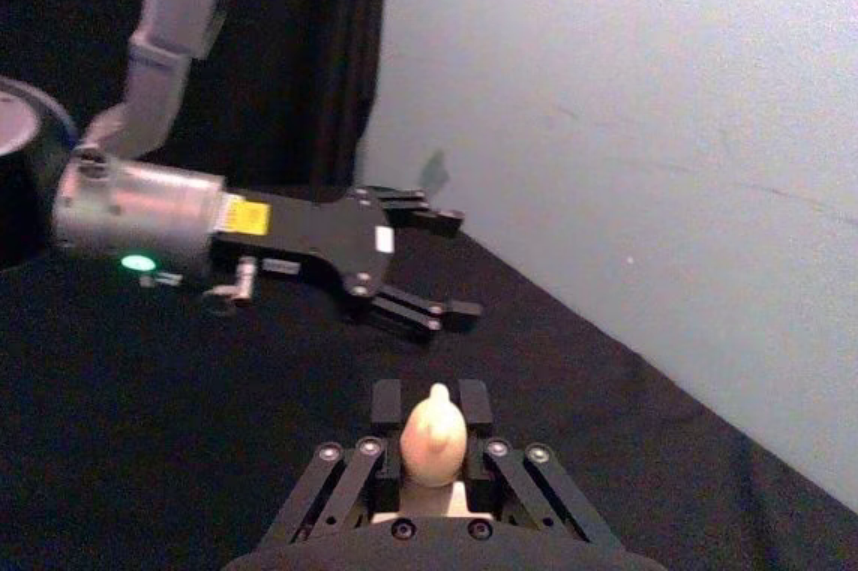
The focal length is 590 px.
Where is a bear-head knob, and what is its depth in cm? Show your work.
Pixel: (434, 430)
Endpoints: (401, 436), (467, 436)
Apparent size = 467 - 401 = 66 px
True size ≈ 1.6 cm
Distance = focal length * true size / apparent size = 590 * 1.6 / 66 = 14.3 cm
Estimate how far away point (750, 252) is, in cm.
44.1
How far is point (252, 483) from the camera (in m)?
0.320
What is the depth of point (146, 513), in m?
0.291
